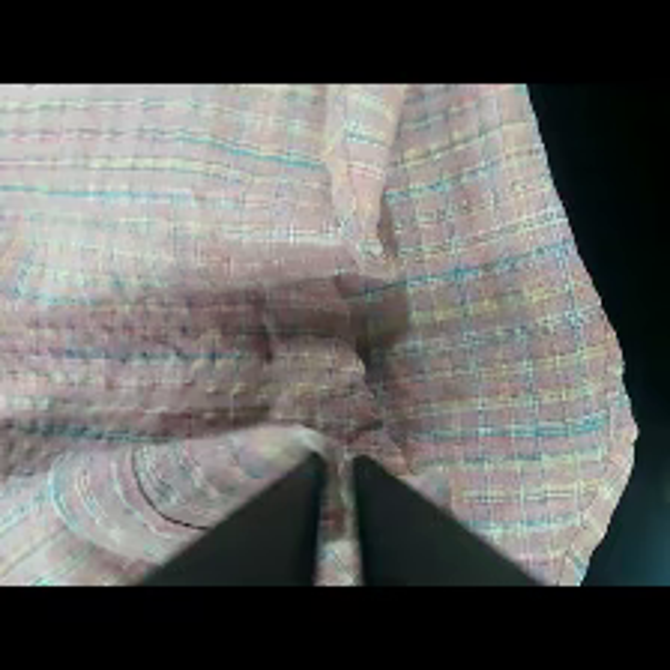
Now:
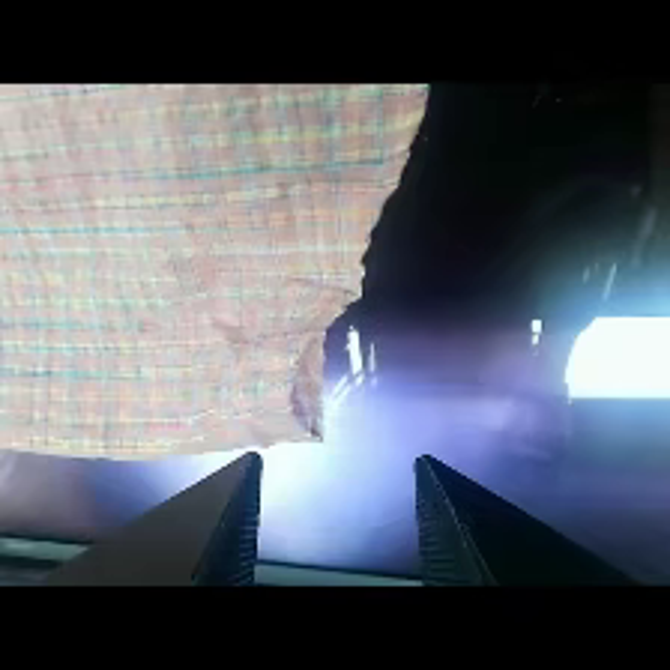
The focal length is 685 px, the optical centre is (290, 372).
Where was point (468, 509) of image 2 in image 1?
on the gripper
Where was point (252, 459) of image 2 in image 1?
on the gripper
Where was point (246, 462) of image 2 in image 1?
on the gripper
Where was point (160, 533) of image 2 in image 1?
on the gripper
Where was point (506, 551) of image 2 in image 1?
on the gripper
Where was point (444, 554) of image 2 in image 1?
on the gripper
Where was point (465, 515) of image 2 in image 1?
on the gripper
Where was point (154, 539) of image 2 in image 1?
on the gripper
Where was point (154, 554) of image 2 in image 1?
on the gripper
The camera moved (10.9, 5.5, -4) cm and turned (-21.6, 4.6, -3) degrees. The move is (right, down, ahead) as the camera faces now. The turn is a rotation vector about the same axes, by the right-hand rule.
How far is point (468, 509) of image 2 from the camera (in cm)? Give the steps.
Same point in image 1: it moves with the camera, so can't triangulate
Depth by eye: about 13.1 cm
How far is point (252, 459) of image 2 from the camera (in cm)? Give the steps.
Same point in image 1: it moves with the camera, so can't triangulate
Depth by eye: about 16.3 cm
